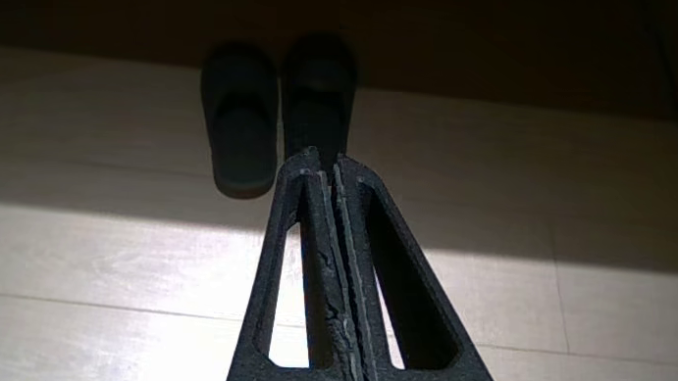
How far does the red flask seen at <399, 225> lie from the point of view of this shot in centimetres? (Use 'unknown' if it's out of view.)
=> unknown
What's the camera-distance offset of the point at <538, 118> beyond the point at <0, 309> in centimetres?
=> 28.4 centimeters
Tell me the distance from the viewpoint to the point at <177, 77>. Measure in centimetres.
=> 91.0 centimeters
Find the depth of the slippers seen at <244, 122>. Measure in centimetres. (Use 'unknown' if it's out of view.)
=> 85.6 centimeters
